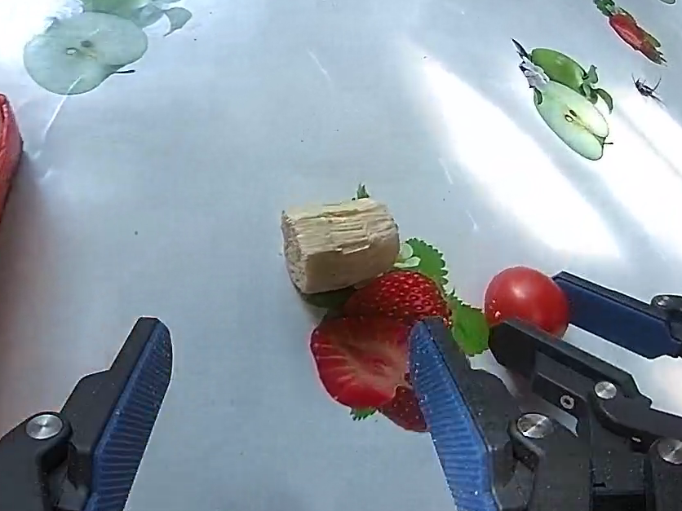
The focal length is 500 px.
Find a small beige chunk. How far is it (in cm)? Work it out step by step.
Location: (334, 245)
Edge pixels: (335, 204), (347, 285)
Size in pixels = √((347 - 335)² + (285 - 204)²) = 82 px
Physical size ≈ 2.7 cm
Distance from the camera = focal length × physical size / size in pixels = 500 × 2.7 / 82 = 16.5 cm
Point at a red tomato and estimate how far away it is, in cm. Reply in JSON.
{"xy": [520, 293], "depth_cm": 16.0}
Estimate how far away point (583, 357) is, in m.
0.127
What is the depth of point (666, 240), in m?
0.225
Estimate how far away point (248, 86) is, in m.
0.221
